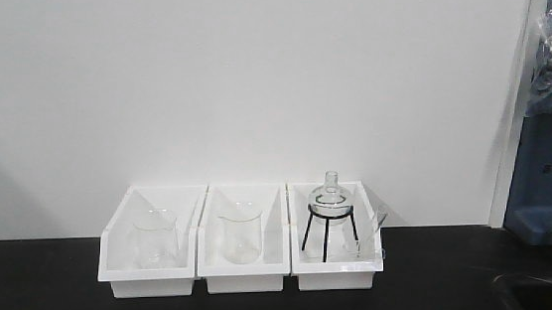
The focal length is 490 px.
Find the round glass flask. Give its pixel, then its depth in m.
(332, 205), 0.899 m
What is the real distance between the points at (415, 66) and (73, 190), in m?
0.72
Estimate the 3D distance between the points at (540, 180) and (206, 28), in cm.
72.9
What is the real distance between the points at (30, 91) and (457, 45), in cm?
79.5
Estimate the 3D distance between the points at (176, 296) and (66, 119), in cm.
40.2
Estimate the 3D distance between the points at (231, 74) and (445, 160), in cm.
46.2
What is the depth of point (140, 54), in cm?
88.6
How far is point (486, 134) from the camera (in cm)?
99.5
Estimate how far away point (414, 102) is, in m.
0.95
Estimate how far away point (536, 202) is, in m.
1.03
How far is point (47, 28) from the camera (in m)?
0.86
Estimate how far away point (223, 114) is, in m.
0.94
